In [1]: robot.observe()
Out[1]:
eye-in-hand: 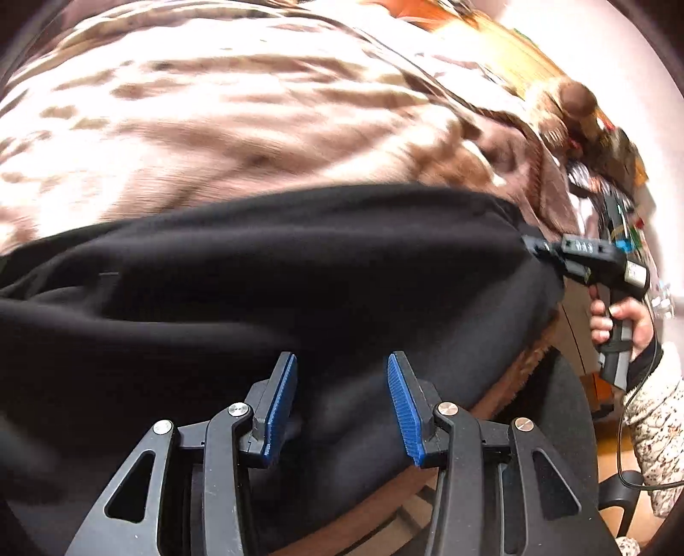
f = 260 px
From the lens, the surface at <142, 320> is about 11.2 cm away.
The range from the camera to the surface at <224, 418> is 6.9 cm.
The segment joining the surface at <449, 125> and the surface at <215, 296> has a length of 47.2 cm.
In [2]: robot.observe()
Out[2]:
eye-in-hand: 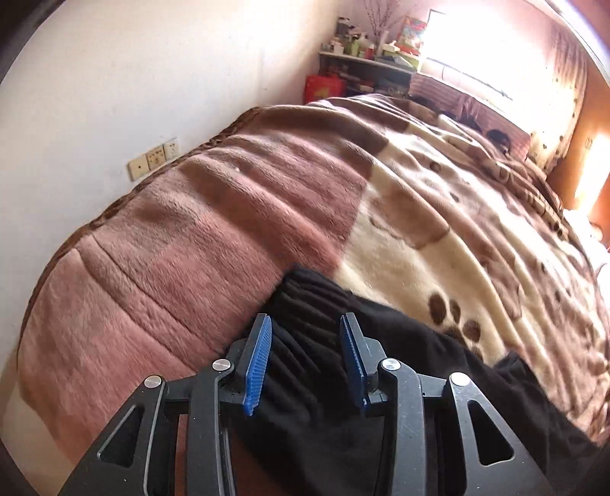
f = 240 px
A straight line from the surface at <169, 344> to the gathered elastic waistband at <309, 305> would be 11.7 cm long.
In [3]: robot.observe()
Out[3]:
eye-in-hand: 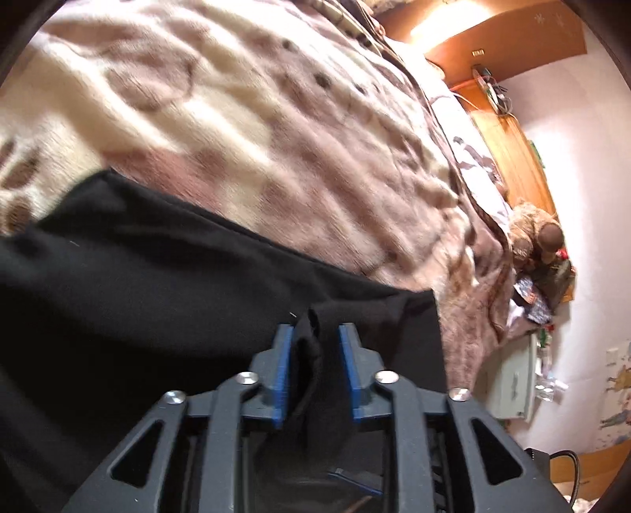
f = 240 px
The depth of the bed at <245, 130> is 19.3 cm.
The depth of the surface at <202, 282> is 12.3 cm.
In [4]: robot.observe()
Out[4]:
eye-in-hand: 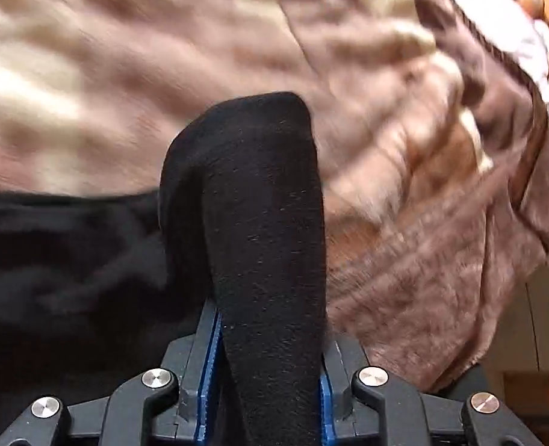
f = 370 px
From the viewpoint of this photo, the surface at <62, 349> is 20.0 cm away.
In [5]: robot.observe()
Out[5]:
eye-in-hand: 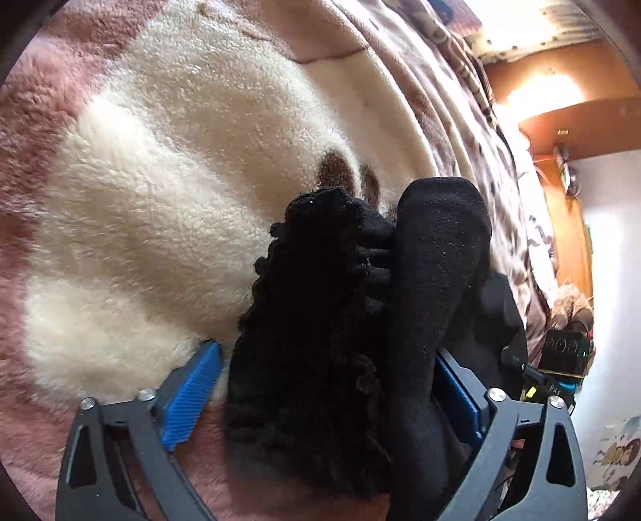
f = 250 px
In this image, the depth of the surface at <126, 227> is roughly 6.9 cm.
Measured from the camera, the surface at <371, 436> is 7.9 cm away.
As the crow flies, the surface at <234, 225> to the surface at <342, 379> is 7.7 cm.
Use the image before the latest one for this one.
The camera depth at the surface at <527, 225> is 54.9 cm.
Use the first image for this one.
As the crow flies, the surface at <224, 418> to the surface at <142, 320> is 8.6 cm.
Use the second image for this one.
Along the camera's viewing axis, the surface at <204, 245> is 21.6 cm out.
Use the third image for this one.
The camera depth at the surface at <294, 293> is 17.0 cm.
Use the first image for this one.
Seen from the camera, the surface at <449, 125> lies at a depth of 37.8 cm.
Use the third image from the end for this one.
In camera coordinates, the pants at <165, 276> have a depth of 10.9 cm.
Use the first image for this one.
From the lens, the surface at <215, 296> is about 12.7 cm away.
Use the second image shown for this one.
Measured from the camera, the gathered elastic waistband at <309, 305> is 17.0 cm away.
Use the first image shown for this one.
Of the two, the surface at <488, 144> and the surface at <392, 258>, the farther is the surface at <488, 144>.
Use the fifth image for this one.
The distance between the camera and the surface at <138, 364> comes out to 7.1 cm.
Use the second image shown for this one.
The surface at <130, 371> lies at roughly 12.6 cm from the camera.
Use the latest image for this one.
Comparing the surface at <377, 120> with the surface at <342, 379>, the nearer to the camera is the surface at <342, 379>.
